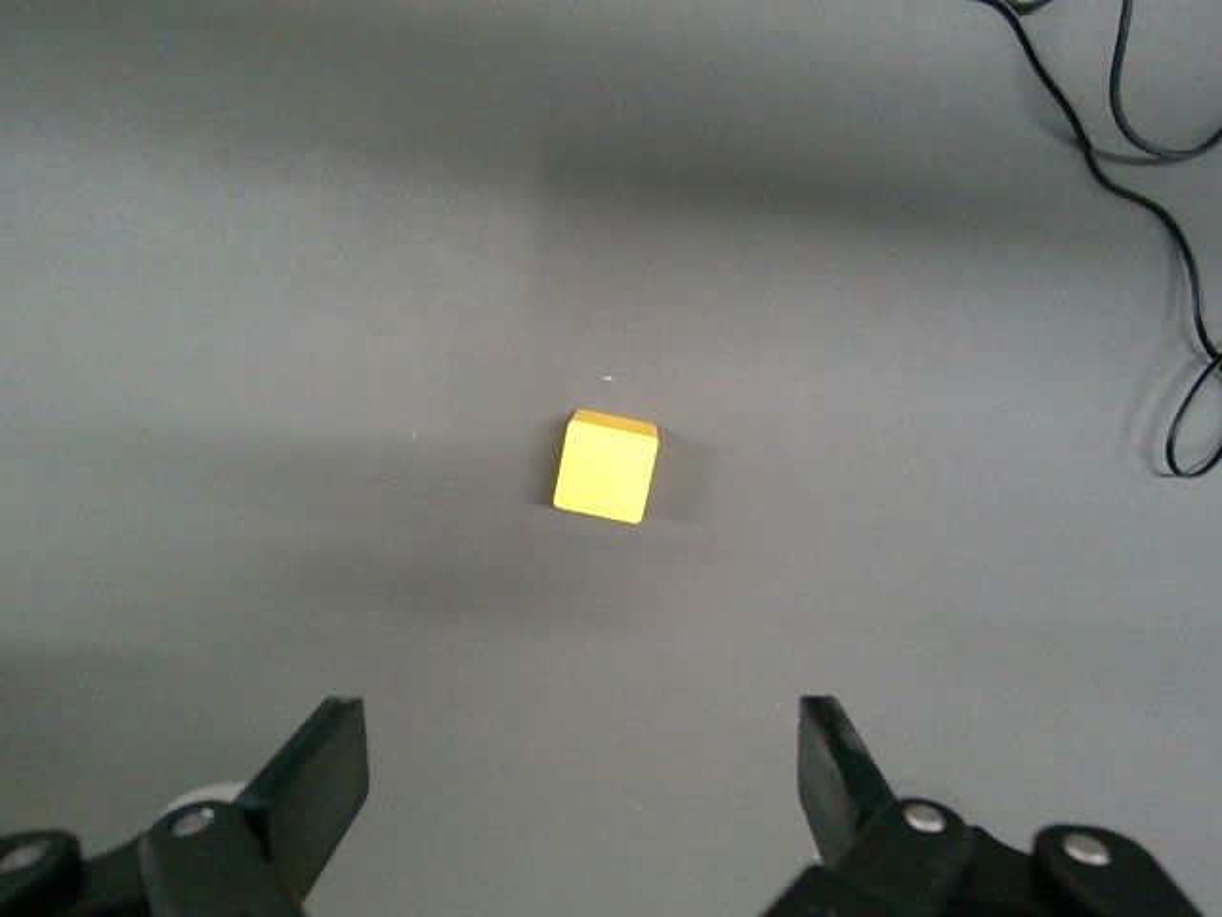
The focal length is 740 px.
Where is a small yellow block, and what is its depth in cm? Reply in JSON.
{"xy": [608, 453], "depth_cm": 40.0}
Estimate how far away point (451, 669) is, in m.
0.486
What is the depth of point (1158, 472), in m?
0.449
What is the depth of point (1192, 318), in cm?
43.1
